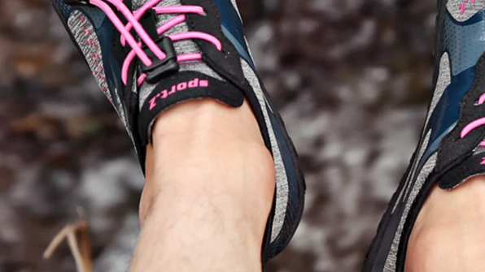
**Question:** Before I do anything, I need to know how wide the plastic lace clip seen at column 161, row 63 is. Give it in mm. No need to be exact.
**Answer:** Around 16 mm, I'd say.

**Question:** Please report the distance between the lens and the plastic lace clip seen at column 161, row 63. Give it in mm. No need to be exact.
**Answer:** Close to 426 mm.

